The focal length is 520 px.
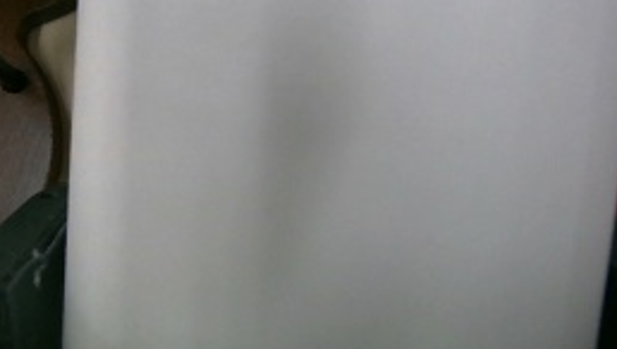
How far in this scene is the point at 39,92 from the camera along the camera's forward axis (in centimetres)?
16.5

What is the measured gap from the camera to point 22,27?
0.552 feet

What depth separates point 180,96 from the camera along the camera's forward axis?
0.054 metres

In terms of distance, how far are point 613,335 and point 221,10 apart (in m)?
0.065

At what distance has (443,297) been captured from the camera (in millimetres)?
56

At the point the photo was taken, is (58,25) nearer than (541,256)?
No

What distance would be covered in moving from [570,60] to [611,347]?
4.0cm

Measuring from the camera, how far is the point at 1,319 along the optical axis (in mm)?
60

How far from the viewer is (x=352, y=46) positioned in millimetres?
52

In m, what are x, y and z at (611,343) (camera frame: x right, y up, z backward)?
(0.039, -0.022, -0.073)

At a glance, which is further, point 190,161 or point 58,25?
point 58,25

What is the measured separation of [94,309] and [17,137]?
12.7cm

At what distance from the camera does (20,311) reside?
0.062 m

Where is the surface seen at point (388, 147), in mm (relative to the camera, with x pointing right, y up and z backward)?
(8, 3, -54)

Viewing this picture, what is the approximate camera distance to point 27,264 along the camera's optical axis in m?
0.065

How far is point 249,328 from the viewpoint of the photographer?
5.6 cm

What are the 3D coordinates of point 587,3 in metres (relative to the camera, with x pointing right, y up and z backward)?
(0.029, 0.018, -0.058)

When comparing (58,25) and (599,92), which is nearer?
(599,92)

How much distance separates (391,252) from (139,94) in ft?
0.104

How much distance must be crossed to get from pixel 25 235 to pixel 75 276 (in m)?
0.015

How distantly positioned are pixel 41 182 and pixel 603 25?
159mm
